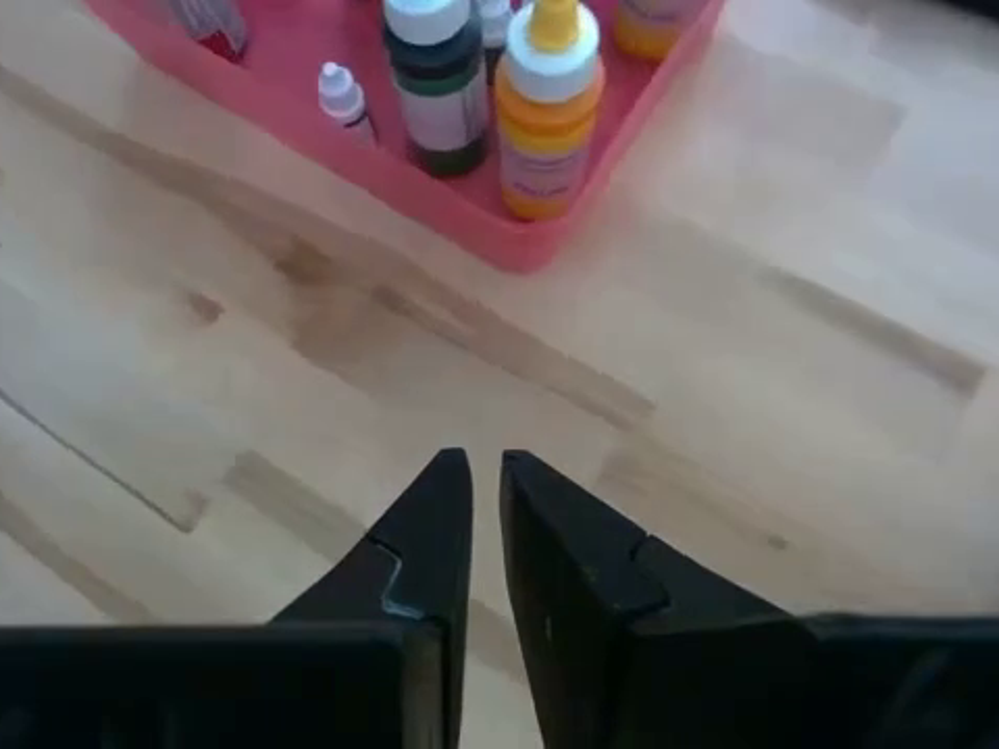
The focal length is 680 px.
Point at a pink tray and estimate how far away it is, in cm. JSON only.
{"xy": [298, 38], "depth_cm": 32.4}
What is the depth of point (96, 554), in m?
0.280
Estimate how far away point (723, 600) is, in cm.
6.3
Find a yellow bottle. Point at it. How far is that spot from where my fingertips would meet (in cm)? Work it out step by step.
Where the fingertips would meet: pixel (497, 487), depth ≈ 10.9 cm
Yellow bottle: pixel (548, 75), depth ≈ 19.7 cm
Forward = object depth − fingertip depth = 19.7 − 10.9 = 8.8 cm
Right of the fingertips ≈ 2.4 cm
Down from the fingertips ≈ -10.5 cm
Straight-line distance = √(forward² + right² + down²) = √(8.8² + 2.4² + (-10.5)²) = 13.9 cm
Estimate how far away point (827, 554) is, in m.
0.247
